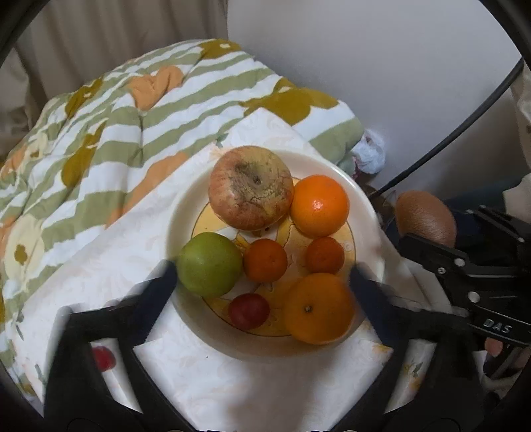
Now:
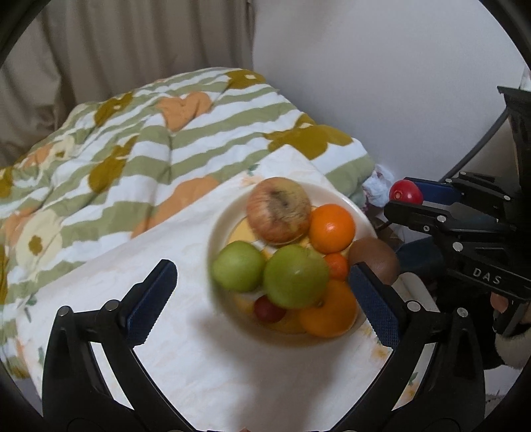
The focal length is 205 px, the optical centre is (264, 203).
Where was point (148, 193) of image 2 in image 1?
[119, 180]
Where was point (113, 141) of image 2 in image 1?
[83, 130]
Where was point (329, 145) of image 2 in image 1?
[312, 108]
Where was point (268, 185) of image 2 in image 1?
[234, 157]
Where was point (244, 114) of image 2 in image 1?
[219, 83]
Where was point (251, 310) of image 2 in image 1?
[227, 314]
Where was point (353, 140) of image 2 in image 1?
[339, 103]
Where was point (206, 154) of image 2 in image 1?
[178, 130]
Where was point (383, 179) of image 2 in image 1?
[372, 145]
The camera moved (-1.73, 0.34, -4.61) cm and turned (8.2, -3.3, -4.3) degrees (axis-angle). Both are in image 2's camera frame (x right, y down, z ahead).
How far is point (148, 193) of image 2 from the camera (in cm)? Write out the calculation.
In image 1: (119, 180)
Lens distortion: too large to triangulate
Depth ≈ 43.5 cm
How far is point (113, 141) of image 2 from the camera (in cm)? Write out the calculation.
In image 1: (83, 130)
Lens distortion: too large to triangulate
Depth ≈ 55.7 cm
